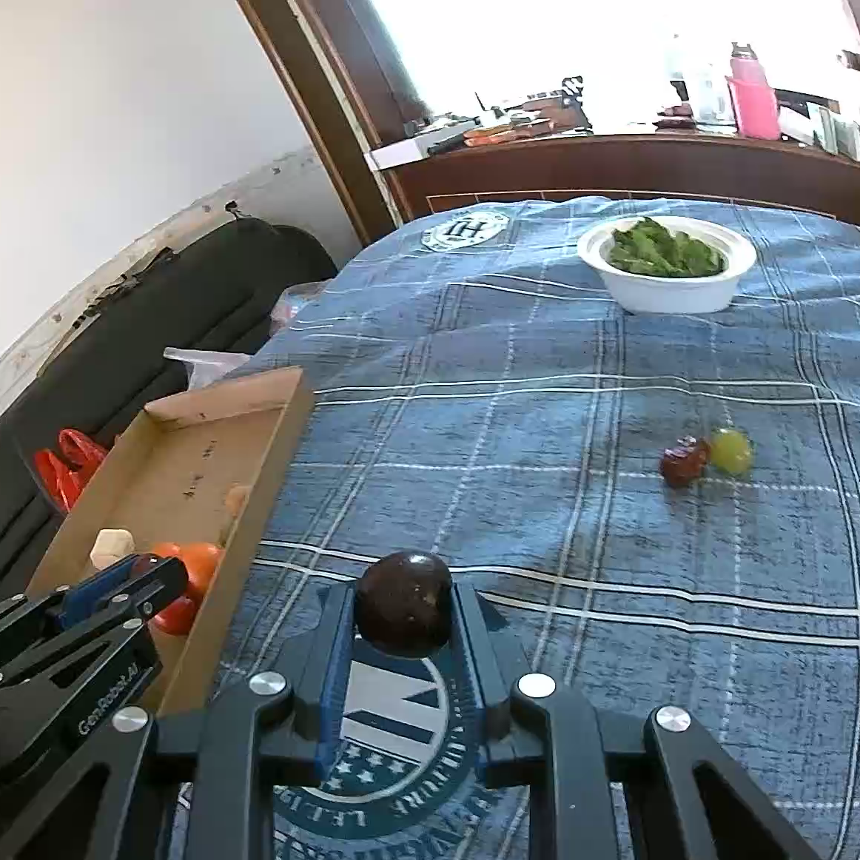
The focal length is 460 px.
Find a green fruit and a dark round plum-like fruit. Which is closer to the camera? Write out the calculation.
Green fruit: at (730, 450), depth ≈ 18.6 cm
Dark round plum-like fruit: at (405, 593), depth ≈ 11.3 cm
Compare the depths: 11.3 < 18.6
Closer to the camera: dark round plum-like fruit
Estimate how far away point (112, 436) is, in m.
0.986
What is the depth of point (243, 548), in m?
0.267
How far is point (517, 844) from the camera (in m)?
0.125
